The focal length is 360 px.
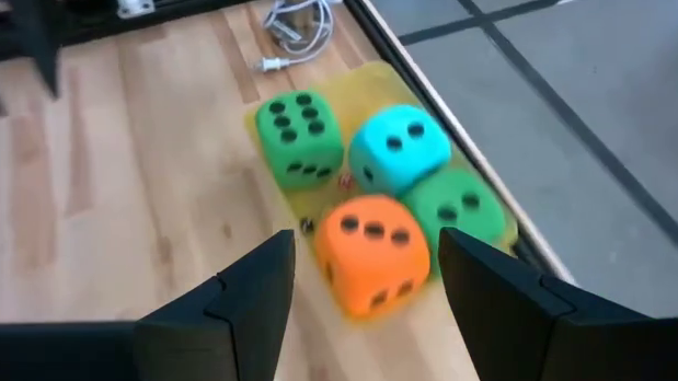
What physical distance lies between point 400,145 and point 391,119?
0.030 m

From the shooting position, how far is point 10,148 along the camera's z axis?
43.2 centimetres

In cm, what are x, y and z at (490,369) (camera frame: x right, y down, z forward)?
(3.4, 4.0, 7.9)

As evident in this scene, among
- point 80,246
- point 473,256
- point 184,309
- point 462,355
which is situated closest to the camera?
point 184,309

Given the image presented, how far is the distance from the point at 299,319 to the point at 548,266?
26.0 centimetres

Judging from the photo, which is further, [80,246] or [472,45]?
[472,45]

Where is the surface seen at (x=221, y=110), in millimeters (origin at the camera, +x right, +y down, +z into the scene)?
(-153, -105, 468)

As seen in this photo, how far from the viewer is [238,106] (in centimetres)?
47.0

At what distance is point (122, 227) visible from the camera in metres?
0.390

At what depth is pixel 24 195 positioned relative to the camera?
1.324ft

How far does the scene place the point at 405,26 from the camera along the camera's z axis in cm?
187.4

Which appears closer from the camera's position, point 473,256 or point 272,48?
point 473,256

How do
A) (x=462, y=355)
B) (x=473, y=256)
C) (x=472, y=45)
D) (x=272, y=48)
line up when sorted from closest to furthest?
1. (x=473, y=256)
2. (x=462, y=355)
3. (x=272, y=48)
4. (x=472, y=45)

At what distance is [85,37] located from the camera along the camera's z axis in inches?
20.20

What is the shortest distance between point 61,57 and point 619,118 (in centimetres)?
201.4

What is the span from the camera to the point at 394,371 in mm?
331

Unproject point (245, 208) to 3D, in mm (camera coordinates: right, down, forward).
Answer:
(-105, 20, 404)

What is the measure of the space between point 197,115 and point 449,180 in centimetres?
32.5

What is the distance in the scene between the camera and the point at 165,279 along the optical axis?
1.198 feet

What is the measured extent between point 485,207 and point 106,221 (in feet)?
1.292

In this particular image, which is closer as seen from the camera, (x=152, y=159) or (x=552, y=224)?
(x=152, y=159)

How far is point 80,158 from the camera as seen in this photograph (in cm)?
42.9

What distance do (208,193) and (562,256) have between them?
134.7 cm
